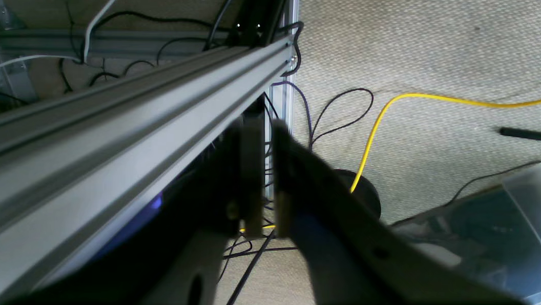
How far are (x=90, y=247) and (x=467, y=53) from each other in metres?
0.60

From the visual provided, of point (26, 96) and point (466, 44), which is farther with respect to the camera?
point (26, 96)

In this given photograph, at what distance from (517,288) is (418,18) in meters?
0.46

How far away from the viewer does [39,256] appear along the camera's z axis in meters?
0.11

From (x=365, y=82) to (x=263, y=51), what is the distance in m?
0.28

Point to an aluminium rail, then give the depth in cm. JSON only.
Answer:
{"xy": [90, 138], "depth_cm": 12.7}

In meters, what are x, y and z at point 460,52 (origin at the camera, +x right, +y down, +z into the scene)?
(0.334, -0.176, 0.498)

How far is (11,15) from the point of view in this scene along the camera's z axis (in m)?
0.67

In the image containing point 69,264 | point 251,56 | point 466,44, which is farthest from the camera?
point 466,44

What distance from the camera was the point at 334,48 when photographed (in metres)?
0.54

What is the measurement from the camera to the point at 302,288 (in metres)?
0.88

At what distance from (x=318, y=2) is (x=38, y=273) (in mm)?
540

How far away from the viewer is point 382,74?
1.778 ft

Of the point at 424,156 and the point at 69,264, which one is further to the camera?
the point at 424,156

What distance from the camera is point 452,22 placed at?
1.576 ft

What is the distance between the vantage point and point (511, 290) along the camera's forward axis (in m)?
0.42

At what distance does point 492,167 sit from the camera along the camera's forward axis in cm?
57.9

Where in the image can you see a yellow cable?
[449,99]

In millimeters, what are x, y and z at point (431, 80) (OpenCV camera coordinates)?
(299, -134, 528)
